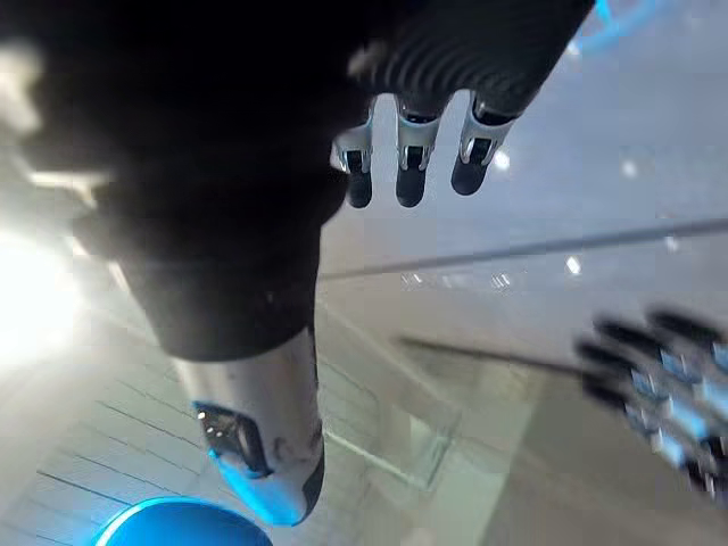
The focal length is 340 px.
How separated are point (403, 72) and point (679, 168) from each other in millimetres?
221

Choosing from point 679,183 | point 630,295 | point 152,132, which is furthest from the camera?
point 630,295

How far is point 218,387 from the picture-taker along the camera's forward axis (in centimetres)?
6.5

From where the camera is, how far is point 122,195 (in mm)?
46

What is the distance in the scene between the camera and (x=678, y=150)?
0.182 meters

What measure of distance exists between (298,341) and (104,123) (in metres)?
0.046

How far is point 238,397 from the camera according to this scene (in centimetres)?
6.5

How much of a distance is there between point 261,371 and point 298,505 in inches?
1.82

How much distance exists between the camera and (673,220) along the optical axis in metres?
0.222

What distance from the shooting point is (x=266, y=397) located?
6.8 cm

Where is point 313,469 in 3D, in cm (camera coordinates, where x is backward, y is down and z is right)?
(-8.5, 4.5, -1.0)

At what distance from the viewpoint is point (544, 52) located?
0.207ft

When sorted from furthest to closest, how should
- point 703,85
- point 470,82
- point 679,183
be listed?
point 679,183
point 703,85
point 470,82

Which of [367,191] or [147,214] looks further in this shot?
[367,191]

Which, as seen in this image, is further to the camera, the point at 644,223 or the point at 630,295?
the point at 630,295

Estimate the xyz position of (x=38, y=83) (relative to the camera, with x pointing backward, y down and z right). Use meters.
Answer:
(-0.037, -0.023, -0.035)

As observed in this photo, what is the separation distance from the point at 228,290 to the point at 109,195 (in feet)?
0.067

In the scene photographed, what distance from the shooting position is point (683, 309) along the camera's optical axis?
0.937 ft

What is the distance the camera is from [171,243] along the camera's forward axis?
5.0cm

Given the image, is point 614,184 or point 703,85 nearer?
point 703,85

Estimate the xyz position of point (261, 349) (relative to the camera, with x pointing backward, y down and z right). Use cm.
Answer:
(-6.3, 1.2, -1.7)

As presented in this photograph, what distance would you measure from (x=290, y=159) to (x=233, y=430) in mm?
53

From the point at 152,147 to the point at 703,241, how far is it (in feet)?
1.039
